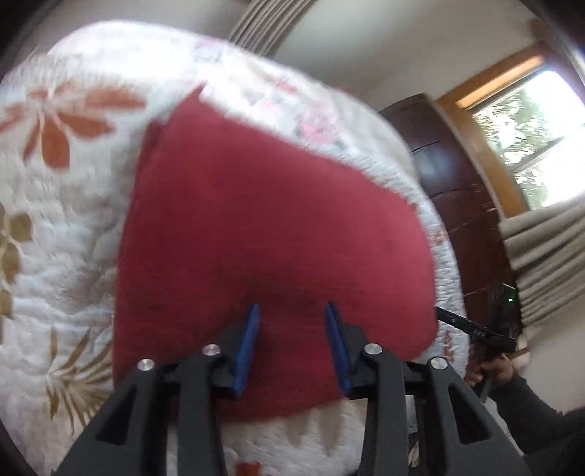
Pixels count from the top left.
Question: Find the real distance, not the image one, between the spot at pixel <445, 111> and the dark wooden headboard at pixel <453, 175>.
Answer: 54.7 cm

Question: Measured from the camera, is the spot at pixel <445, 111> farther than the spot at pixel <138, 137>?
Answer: yes

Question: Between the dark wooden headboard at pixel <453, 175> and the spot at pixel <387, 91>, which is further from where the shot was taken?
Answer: the spot at pixel <387, 91>

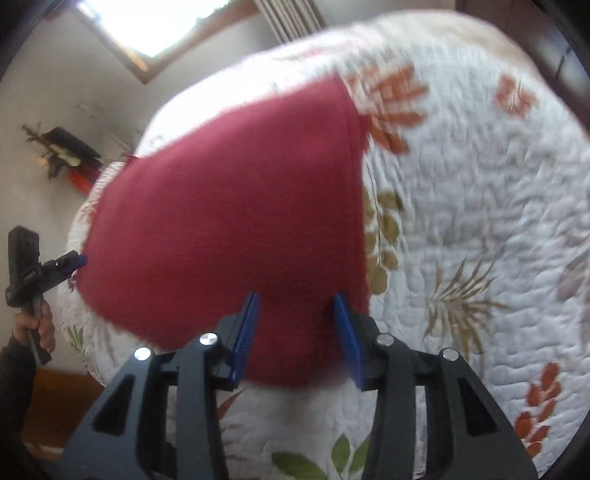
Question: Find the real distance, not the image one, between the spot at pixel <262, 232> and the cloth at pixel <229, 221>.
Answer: 2.9 cm

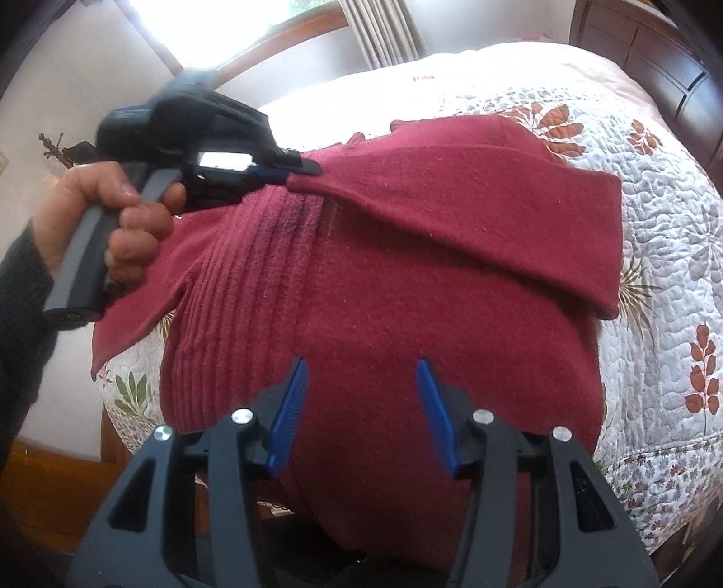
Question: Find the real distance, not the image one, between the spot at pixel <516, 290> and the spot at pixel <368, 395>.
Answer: 13.5 cm

